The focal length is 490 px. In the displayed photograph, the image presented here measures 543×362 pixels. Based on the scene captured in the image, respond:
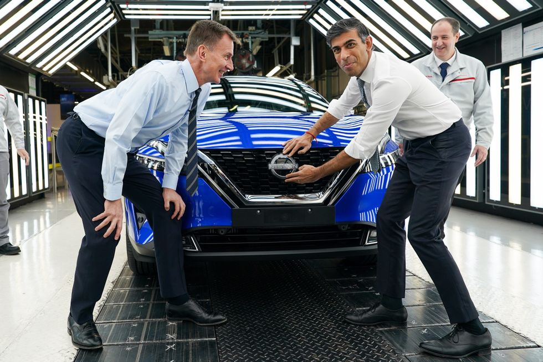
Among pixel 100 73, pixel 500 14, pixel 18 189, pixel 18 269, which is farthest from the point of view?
pixel 100 73

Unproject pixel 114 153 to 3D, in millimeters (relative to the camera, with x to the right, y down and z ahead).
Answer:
(-644, -113, 2010)

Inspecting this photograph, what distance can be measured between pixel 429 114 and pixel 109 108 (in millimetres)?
1440

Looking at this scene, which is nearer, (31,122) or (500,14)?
(500,14)

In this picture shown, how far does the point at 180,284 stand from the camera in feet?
8.13

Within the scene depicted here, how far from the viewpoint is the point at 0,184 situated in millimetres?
4148

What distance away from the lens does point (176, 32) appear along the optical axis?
33.1 ft

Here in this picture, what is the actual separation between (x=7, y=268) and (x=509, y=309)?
11.3ft

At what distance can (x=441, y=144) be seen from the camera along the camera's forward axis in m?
2.23

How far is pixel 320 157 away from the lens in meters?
2.64

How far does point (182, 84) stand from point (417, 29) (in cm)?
556

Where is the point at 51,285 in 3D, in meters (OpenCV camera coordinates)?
(-1.44, 0.69, 3.22)

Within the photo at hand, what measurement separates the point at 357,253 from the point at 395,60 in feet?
3.42

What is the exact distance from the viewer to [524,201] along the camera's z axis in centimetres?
546

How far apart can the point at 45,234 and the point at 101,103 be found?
339 centimetres

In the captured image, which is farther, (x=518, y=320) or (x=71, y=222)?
(x=71, y=222)

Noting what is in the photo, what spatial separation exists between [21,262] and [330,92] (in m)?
13.5

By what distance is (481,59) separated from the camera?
6.25m

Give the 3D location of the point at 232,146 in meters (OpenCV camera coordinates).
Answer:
(-0.20, -0.18, 2.56)

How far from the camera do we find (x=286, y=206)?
255 centimetres

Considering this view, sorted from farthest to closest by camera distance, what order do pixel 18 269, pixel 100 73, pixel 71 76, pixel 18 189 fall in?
1. pixel 100 73
2. pixel 71 76
3. pixel 18 189
4. pixel 18 269

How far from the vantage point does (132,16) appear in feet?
28.4

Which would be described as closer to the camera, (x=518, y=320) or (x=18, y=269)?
(x=518, y=320)
